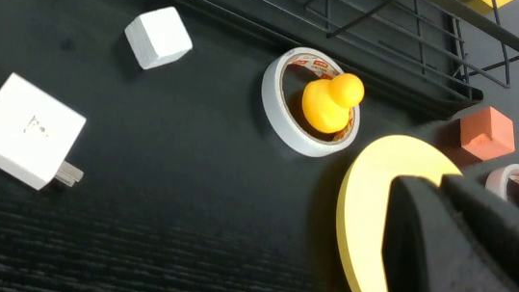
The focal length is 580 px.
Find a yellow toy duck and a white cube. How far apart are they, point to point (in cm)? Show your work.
Yellow toy duck: at (329, 99), depth ~ 49.1 cm
White cube: at (158, 37), depth ~ 42.4 cm
Difference across the image ~ 14.7 cm
Depth difference = 49.1 - 42.4 = 6.7 cm
Straight-line distance = sqrt(difference across the image**2 + depth difference**2) = sqrt(14.7**2 + 6.7**2) = 16.2 cm
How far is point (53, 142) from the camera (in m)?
0.349
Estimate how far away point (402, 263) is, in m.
0.101
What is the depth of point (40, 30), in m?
0.407
